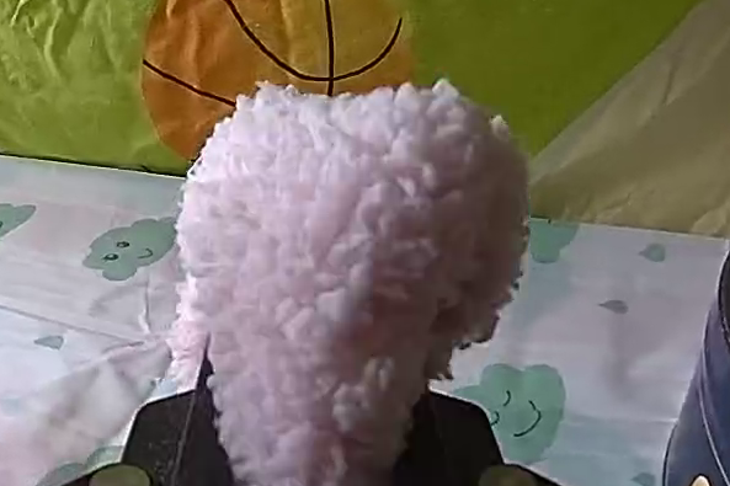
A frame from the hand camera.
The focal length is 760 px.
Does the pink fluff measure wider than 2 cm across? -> yes
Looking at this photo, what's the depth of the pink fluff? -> 9.0 cm
